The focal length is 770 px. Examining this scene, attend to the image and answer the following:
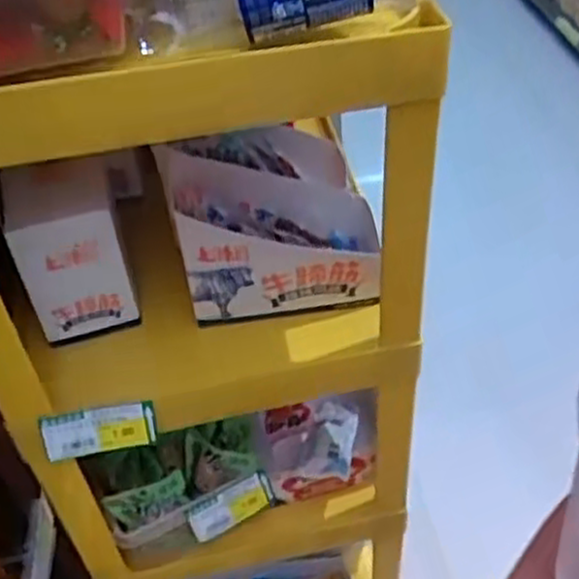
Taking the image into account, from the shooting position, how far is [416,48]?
442 millimetres

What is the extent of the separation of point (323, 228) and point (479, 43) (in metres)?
0.282

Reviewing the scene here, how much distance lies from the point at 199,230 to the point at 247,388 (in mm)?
137

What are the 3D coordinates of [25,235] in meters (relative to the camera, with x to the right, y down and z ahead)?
(-0.208, -0.044, 0.615)

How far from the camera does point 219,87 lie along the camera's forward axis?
0.427 metres

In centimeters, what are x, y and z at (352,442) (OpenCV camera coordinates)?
(7.1, 17.1, 87.3)

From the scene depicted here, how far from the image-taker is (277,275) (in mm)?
666

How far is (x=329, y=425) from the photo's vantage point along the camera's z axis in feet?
2.985

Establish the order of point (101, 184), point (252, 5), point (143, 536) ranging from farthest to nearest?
point (143, 536), point (101, 184), point (252, 5)

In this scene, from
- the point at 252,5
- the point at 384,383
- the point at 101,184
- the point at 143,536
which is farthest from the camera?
the point at 143,536

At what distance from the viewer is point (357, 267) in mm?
676

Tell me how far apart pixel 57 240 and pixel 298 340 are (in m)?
0.230

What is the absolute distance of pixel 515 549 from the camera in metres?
0.709

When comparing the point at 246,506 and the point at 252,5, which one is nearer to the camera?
the point at 252,5

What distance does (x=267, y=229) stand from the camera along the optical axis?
27.64 inches

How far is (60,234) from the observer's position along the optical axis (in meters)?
0.626

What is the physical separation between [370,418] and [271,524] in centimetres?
16.1

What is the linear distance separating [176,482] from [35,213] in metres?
0.308

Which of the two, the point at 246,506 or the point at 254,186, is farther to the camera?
the point at 246,506

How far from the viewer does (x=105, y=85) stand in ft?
1.372

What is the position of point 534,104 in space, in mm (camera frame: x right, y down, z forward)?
(184, -139, 558)

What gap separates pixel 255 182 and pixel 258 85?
0.866 ft

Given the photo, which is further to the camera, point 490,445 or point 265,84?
point 490,445
